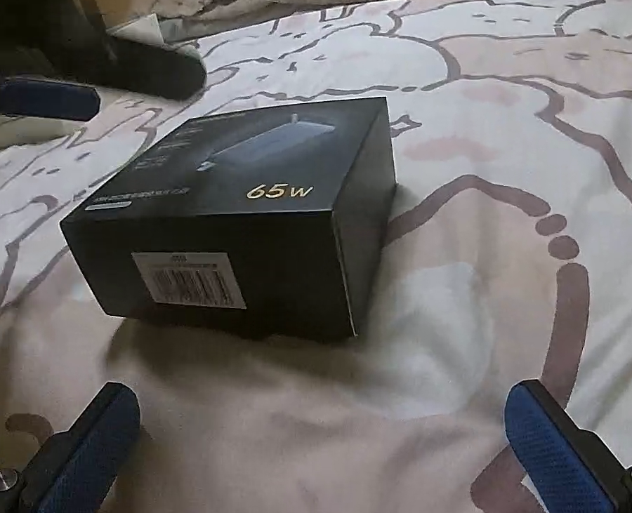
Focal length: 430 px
[request] Let me know the depth of point (416, 63). Say it as you would aloud.
[reply] Thirty-six centimetres
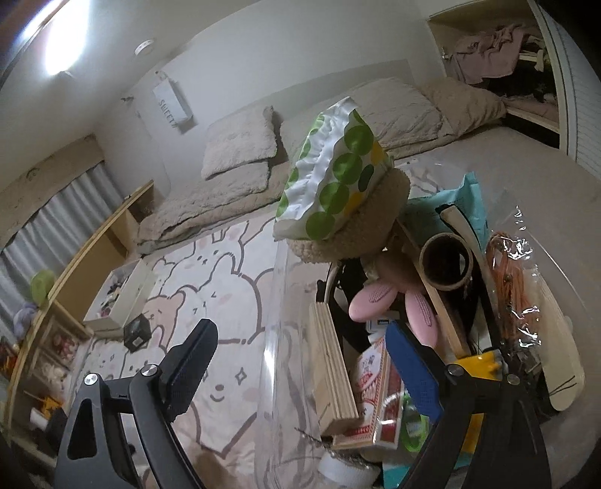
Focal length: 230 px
[request] Let me know the depth of point (127, 360). Say it as you would aloud.
[reply] Fifty-three centimetres
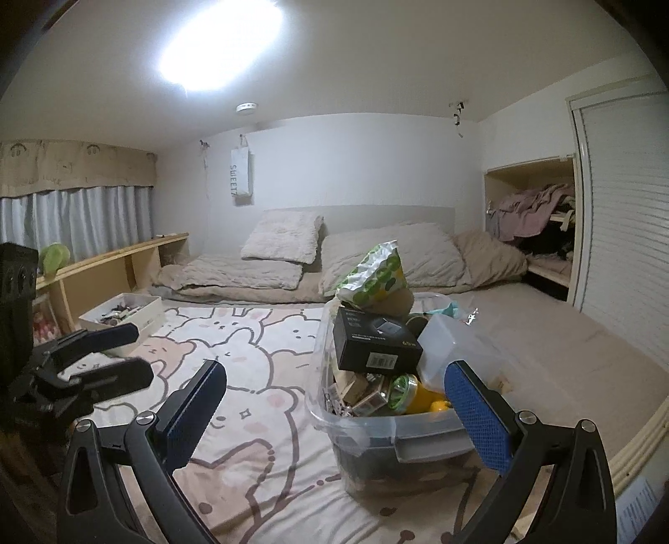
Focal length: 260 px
[request] Let me know the depth of point (324, 228). Say it as you would aloud.
[reply] One hundred forty-seven centimetres
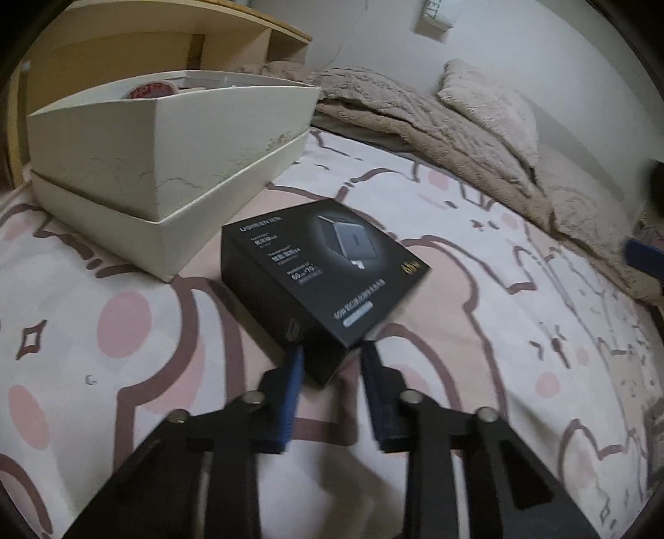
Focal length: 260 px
[request] Let me know the depth of point (143, 290). Say it as you would aloud.
[reply] Thirteen centimetres
